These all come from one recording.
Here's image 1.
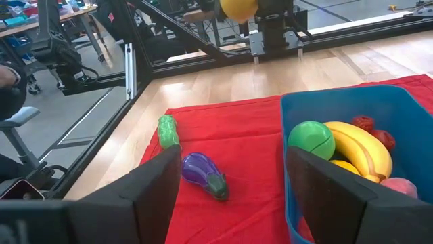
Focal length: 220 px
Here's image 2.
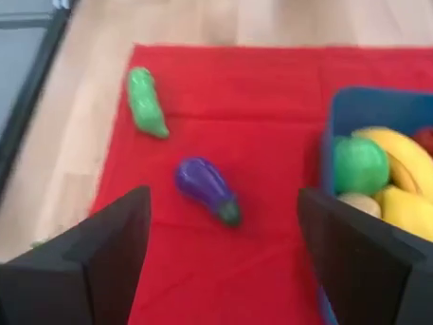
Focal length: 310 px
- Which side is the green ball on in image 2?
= right
